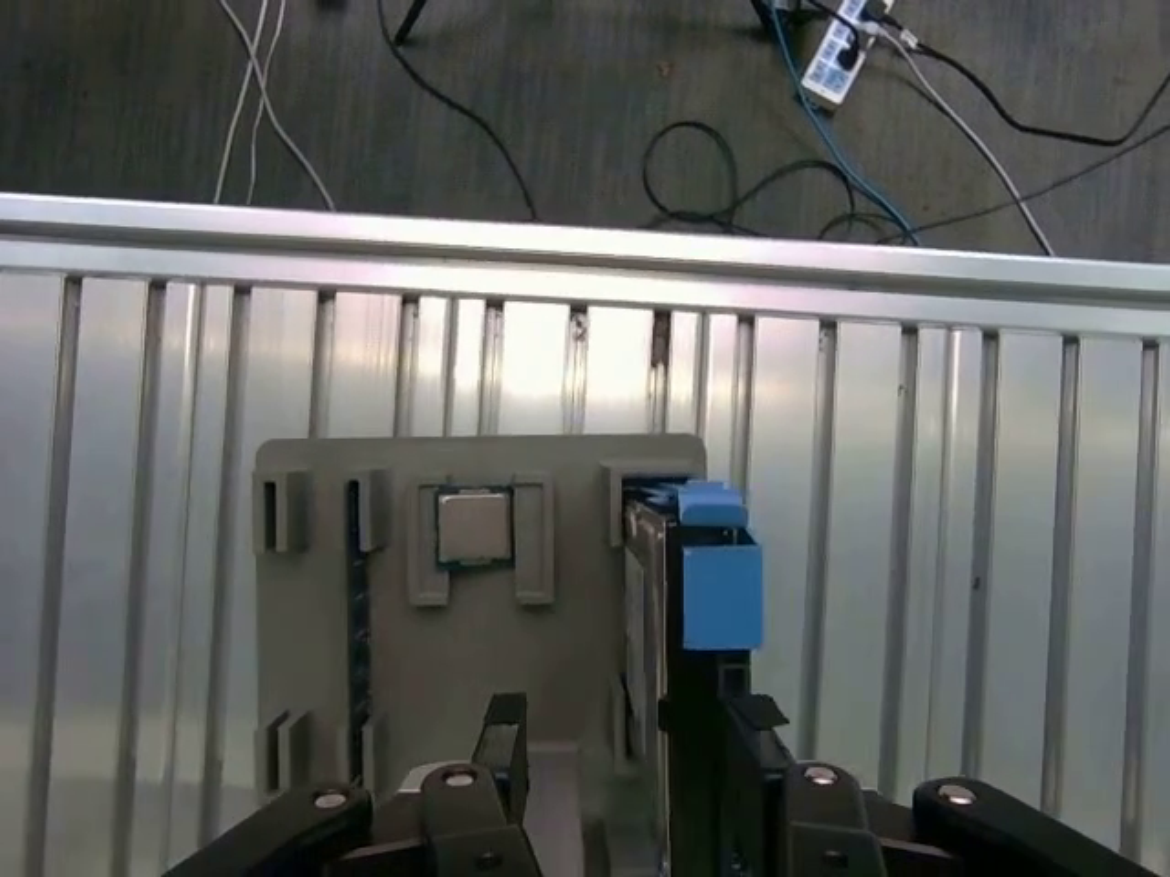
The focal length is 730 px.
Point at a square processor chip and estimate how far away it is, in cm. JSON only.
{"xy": [472, 530], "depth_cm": 32.3}
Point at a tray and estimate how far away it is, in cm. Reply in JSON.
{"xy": [309, 638], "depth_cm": 33.0}
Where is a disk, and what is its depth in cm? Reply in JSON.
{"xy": [691, 585], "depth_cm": 18.2}
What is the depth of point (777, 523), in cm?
34.5
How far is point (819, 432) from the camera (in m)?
0.350
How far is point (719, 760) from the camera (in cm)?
18.4
